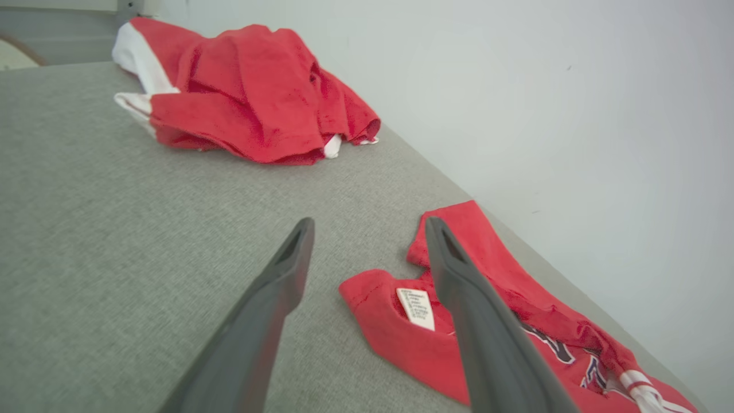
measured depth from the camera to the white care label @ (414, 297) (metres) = 0.185
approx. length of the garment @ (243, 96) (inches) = 7.8
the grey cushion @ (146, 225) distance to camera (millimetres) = 153
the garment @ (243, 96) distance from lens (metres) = 0.228
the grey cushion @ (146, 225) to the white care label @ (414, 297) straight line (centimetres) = 16.6
